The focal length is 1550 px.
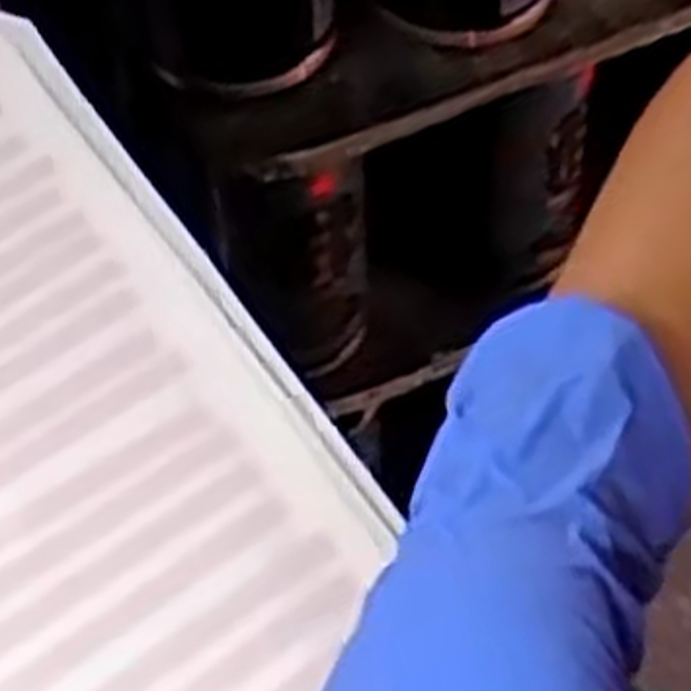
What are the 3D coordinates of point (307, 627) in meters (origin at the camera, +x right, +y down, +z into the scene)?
(-0.009, 0.064, 0.364)

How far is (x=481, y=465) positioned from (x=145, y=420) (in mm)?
149

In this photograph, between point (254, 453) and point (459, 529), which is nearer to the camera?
point (459, 529)

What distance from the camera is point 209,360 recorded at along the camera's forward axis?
404 millimetres

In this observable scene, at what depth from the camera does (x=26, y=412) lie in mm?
402

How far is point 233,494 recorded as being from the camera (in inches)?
15.13

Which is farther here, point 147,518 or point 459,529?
point 147,518

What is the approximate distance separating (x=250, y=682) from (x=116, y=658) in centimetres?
3.2

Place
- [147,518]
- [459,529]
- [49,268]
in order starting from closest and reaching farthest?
1. [459,529]
2. [147,518]
3. [49,268]

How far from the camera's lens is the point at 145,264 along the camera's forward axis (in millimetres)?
423

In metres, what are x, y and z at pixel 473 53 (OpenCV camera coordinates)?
(0.051, -0.116, 0.608)

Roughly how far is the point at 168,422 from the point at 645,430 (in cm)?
15.2

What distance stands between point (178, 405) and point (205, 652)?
0.217 feet

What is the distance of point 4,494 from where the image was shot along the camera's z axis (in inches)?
15.42

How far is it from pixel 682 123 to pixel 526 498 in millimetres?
133

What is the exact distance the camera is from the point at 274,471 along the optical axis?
0.386 meters

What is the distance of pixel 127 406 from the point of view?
402 millimetres

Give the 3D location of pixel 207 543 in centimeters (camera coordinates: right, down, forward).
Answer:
(-3.3, 4.7, 37.9)

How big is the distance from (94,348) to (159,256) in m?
0.032

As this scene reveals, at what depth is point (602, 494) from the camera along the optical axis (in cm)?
26.8

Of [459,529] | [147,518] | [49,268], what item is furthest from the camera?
[49,268]

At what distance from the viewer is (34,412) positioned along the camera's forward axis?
40.2 cm
